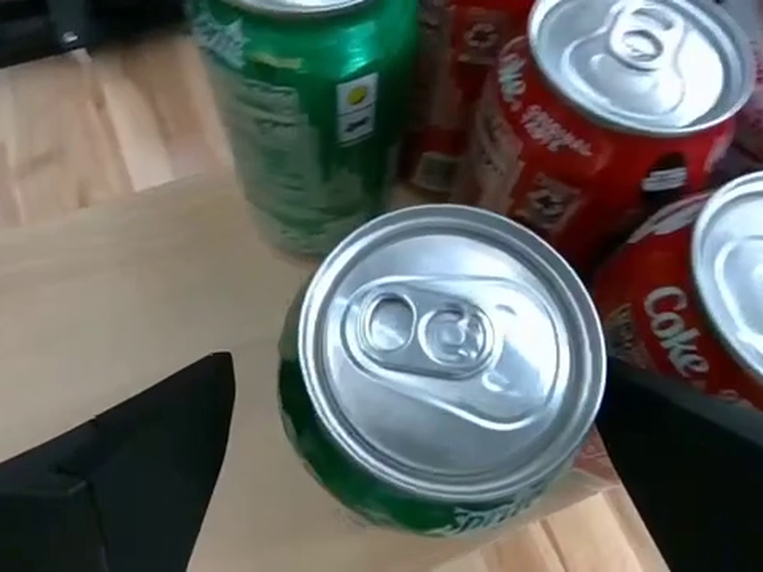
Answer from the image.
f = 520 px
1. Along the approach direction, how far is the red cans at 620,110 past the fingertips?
2.6 centimetres
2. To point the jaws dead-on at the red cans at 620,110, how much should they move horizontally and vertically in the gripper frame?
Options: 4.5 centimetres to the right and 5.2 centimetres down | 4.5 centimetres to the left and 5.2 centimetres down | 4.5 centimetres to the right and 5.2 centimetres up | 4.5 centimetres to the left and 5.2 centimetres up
4.5 centimetres to the right and 5.2 centimetres up
